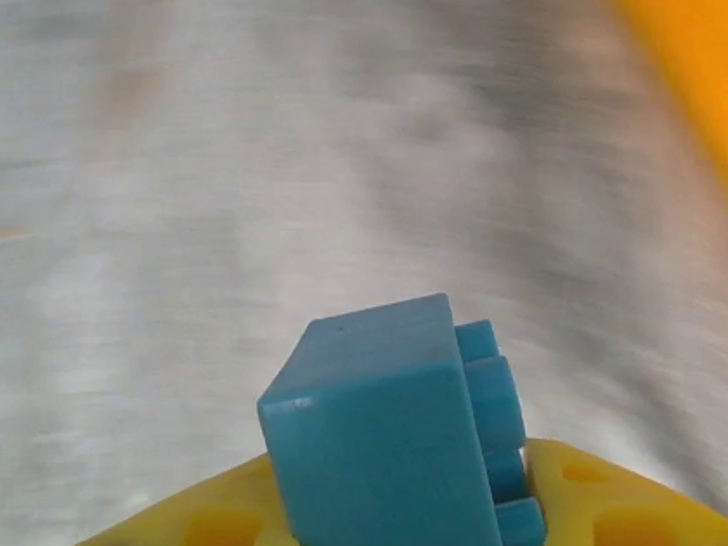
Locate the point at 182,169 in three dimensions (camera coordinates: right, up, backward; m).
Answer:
(-0.047, 0.027, -0.179)

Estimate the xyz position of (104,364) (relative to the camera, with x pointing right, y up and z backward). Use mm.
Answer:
(-64, -23, -176)

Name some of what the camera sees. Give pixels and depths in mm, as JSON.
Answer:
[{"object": "end orange plastic bin", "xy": [725, 37], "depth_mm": 174}, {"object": "blue studded plastic brick", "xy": [385, 507], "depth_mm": 62}]

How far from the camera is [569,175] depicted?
20.8 cm

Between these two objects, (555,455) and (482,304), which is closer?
(555,455)

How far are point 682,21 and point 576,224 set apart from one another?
0.07m

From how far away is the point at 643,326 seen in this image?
0.22 metres

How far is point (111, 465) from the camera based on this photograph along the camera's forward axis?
0.18 metres

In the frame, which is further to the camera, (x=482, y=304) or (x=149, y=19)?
(x=482, y=304)

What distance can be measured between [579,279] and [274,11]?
0.396ft

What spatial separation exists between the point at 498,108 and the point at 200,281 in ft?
0.33

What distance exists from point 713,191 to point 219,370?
0.17 metres

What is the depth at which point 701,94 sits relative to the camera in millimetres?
184

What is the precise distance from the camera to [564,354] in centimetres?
20.8

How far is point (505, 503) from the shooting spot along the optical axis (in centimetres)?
7.1

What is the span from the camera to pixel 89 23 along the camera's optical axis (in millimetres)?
172

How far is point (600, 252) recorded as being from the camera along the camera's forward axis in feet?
0.69

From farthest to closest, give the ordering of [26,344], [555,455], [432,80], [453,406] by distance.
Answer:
[432,80] > [26,344] > [555,455] > [453,406]
